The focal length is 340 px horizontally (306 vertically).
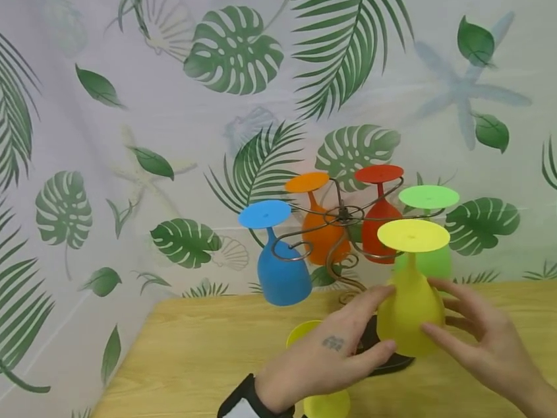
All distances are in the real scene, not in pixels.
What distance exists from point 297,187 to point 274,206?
0.275 feet

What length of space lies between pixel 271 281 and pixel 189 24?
1.437 ft

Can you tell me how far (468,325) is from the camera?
0.411m

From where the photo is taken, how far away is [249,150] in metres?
0.587

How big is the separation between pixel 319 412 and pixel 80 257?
0.470m

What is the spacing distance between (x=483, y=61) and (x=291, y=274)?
461mm

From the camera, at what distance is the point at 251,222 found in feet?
1.606

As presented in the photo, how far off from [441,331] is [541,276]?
0.489 m

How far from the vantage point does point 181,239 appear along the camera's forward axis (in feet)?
2.398

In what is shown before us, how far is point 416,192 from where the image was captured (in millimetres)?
442

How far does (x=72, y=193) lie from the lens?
58.0 centimetres

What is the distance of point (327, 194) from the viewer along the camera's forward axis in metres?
0.628

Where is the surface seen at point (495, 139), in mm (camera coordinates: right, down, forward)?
(364, -129, 546)

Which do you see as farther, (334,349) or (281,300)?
(281,300)

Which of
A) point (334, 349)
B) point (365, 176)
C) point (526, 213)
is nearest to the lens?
point (334, 349)

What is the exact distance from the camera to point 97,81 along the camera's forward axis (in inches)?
22.05

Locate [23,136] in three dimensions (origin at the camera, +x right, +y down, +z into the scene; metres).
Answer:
(-0.342, -0.109, 0.480)

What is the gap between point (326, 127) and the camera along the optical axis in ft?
1.812

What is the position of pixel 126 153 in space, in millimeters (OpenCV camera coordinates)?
(-272, -111, 632)

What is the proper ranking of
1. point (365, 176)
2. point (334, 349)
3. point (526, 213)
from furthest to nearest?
point (526, 213)
point (365, 176)
point (334, 349)

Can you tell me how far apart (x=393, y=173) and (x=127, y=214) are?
52.3 centimetres

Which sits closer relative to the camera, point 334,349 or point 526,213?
point 334,349
